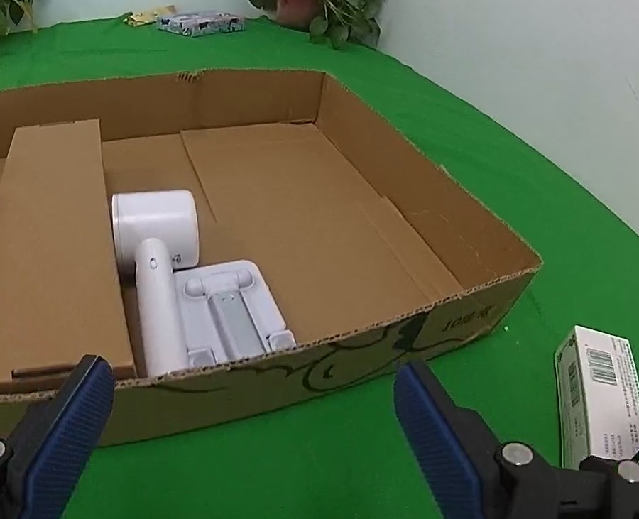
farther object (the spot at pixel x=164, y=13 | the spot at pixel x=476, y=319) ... spot at pixel x=164, y=13
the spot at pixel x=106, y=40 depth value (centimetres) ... 82.3
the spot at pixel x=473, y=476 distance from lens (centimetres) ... 7.4
